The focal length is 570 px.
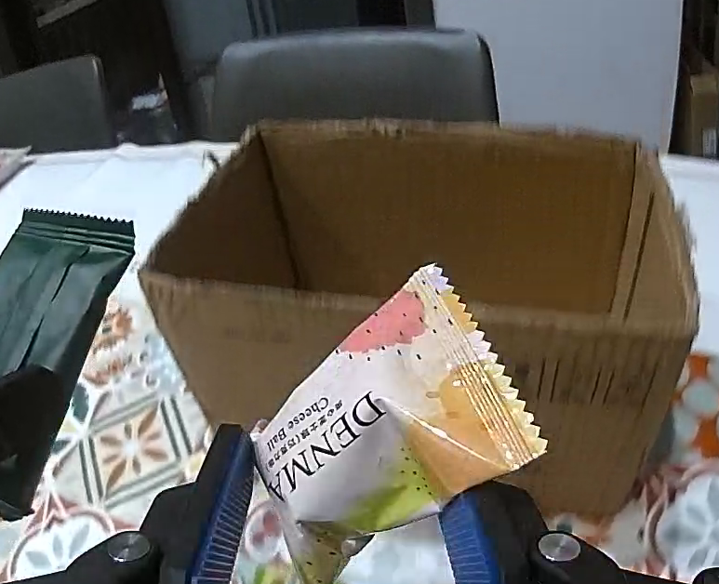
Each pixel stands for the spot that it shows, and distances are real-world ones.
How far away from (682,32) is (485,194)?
3.741 feet

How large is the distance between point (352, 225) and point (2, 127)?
841 millimetres

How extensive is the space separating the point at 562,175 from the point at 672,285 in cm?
10.8

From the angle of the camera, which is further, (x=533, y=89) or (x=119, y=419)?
(x=533, y=89)

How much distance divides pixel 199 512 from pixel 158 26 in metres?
1.754

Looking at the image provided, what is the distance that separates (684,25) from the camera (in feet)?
3.521

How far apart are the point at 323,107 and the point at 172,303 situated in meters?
0.499

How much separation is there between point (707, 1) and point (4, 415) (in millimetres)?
3725

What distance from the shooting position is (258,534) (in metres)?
0.295

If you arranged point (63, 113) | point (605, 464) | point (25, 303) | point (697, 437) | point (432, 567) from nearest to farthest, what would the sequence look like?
point (25, 303), point (605, 464), point (432, 567), point (697, 437), point (63, 113)

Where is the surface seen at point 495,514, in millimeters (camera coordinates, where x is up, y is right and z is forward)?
(-35, 21, 83)

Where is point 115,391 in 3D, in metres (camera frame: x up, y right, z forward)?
(-0.074, -0.178, 0.390)

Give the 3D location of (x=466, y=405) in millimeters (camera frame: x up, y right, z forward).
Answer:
(-19, 18, 96)

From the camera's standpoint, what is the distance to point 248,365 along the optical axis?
9.90 inches

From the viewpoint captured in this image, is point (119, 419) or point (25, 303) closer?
point (25, 303)

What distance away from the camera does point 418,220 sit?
1.139 ft

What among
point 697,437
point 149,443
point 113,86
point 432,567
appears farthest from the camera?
point 113,86

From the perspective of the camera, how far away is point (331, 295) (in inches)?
16.26

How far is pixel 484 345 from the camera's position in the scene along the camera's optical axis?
0.101 m

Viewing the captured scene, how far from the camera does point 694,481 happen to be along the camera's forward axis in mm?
277

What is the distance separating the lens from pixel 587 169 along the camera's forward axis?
11.47 inches

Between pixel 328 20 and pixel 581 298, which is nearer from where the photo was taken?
pixel 581 298

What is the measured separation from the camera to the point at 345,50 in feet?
2.158
